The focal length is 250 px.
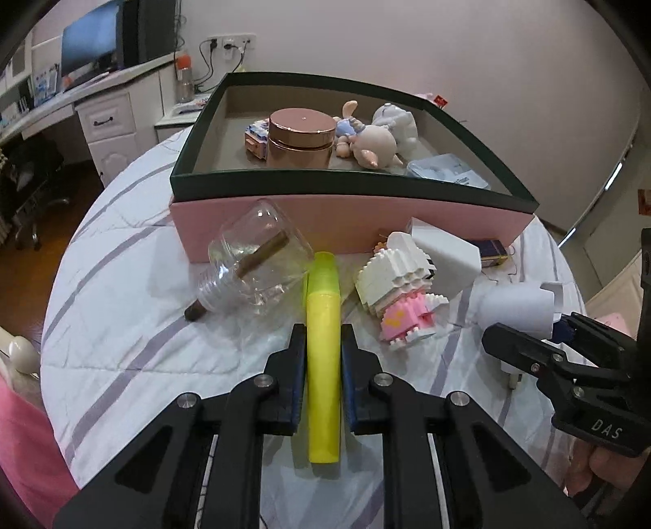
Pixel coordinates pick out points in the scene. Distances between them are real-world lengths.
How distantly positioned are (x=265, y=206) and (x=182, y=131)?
8.62 inches

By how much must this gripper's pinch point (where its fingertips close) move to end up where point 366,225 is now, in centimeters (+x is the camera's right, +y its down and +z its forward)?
(2.7, -5.9, 0.7)

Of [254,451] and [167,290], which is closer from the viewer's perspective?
[254,451]

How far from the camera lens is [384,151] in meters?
0.192

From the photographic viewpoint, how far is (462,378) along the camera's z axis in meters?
0.119

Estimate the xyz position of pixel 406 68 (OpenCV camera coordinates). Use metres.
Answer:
(0.458, -1.048, 0.945)

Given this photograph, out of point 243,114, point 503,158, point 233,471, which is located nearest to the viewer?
point 233,471

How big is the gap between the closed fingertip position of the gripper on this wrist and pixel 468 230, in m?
0.133

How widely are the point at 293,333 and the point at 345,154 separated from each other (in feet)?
0.581

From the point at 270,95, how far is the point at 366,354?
0.985ft

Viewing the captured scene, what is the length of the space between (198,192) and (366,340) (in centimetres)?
10.9

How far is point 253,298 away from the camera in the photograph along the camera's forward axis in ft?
0.357

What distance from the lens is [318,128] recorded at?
0.141m

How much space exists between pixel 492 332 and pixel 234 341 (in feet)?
0.443

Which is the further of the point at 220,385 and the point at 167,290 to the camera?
the point at 167,290

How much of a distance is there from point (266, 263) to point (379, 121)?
7.94 inches

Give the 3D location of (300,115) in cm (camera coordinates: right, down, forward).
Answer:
(-1.3, -10.3, 14.7)

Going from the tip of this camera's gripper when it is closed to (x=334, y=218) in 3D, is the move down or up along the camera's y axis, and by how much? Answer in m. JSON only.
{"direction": "up", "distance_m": 0.061}

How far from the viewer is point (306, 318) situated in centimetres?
11.1

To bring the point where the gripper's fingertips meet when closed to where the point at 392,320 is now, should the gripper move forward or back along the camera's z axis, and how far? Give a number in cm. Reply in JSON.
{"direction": "back", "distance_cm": 2.0}

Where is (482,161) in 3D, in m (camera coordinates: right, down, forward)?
(0.182, -0.118, 0.218)

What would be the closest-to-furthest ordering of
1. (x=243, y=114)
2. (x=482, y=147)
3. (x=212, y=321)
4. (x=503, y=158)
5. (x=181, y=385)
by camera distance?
(x=181, y=385), (x=212, y=321), (x=482, y=147), (x=243, y=114), (x=503, y=158)

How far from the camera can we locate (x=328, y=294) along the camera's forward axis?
113 millimetres

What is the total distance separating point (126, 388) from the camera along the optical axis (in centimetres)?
8.3

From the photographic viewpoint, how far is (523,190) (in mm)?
174

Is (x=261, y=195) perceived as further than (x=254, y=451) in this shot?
Yes

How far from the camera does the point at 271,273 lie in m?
0.107
